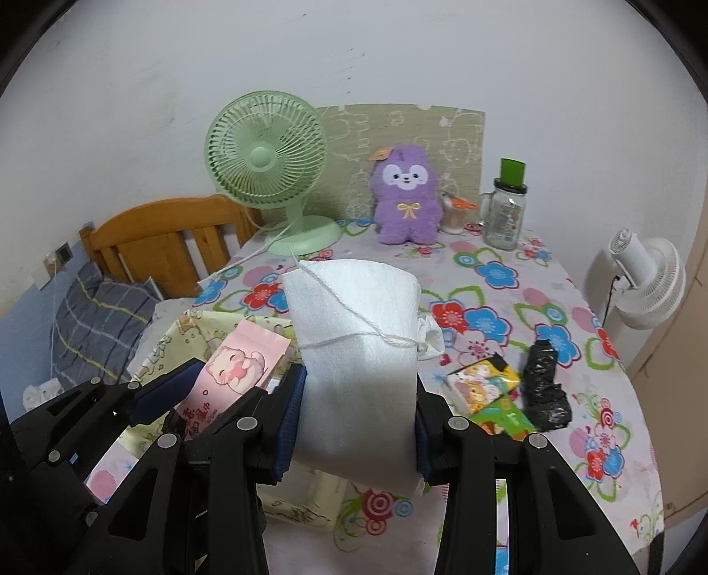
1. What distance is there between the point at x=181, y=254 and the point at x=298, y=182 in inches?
It's about 22.6 in.
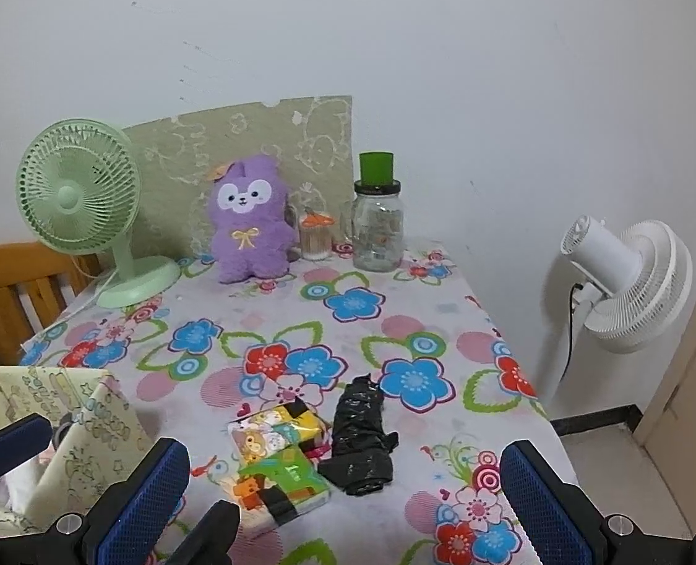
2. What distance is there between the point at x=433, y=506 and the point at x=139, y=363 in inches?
It's about 14.9 in.
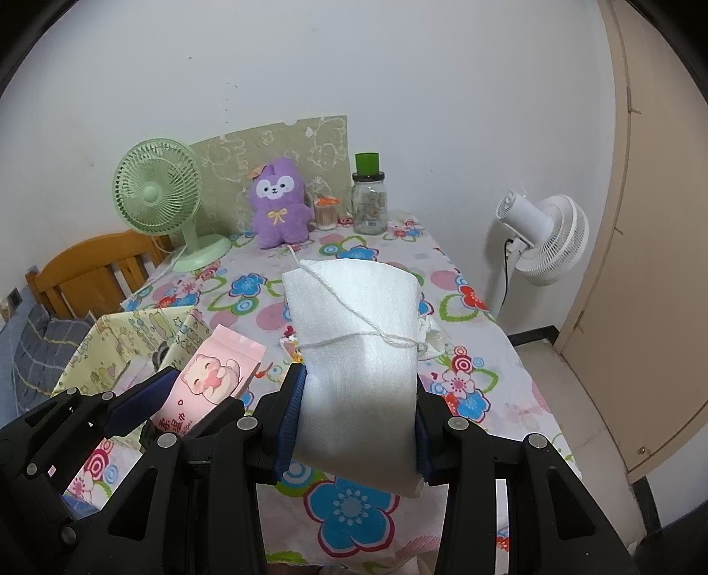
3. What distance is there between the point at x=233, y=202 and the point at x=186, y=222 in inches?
It's about 7.7 in.
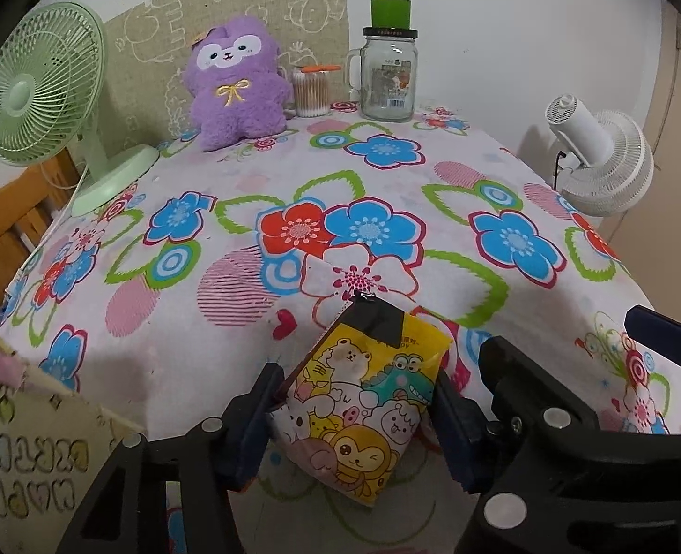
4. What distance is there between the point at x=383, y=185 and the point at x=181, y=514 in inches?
It's about 10.4 in.
